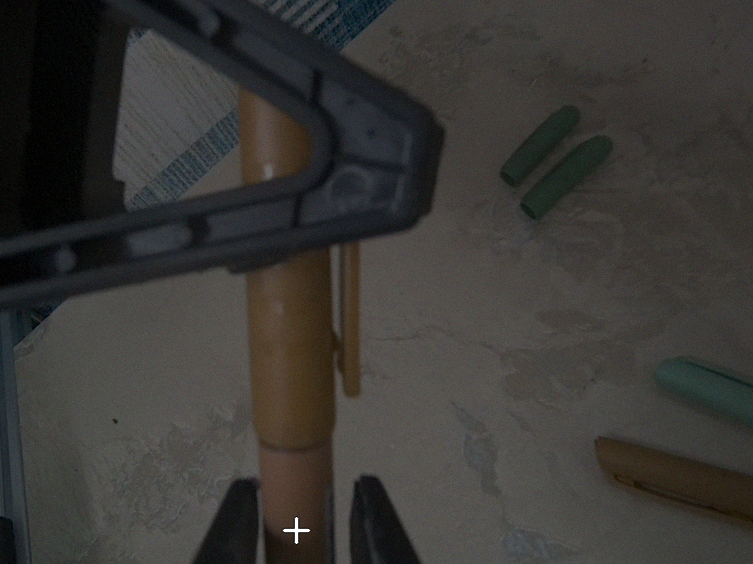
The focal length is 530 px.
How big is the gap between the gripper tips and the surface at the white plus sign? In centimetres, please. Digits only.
0.4
